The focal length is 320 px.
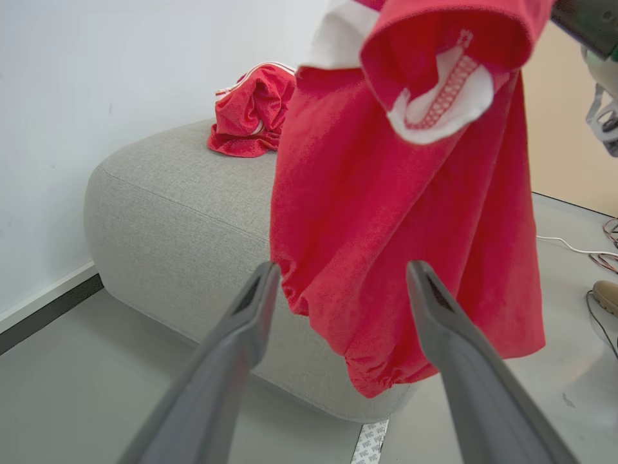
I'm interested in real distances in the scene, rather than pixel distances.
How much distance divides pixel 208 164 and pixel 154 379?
0.385 meters

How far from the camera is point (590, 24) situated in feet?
0.369

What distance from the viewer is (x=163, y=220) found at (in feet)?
1.375

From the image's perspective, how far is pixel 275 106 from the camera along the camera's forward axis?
45.1 cm

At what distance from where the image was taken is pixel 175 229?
413 millimetres

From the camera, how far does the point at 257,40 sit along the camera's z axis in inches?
34.19

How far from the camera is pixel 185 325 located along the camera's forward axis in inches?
18.99

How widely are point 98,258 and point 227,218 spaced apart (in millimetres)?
263

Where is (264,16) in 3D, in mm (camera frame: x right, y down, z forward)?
(-115, -572, 855)

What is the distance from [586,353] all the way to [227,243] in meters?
0.859

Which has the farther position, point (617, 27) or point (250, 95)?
point (250, 95)

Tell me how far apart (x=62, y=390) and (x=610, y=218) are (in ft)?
6.471

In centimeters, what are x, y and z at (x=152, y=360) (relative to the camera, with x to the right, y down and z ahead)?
(-28.2, 23.4, 57.9)

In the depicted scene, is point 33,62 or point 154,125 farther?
point 154,125

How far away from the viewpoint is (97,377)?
0.544 meters

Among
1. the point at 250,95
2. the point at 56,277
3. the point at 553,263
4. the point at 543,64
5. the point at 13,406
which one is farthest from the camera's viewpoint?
the point at 543,64

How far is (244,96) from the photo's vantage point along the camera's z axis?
0.425 m
